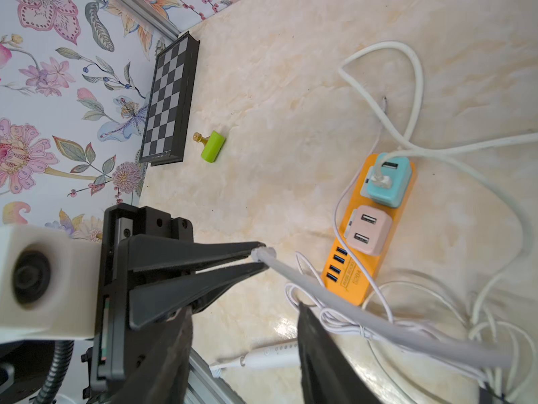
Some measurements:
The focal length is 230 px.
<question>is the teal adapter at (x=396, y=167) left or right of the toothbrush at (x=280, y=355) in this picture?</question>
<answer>right</answer>
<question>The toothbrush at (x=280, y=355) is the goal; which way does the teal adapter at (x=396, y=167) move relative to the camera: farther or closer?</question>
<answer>farther</answer>
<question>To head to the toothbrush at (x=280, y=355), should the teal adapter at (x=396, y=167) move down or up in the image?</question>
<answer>down</answer>
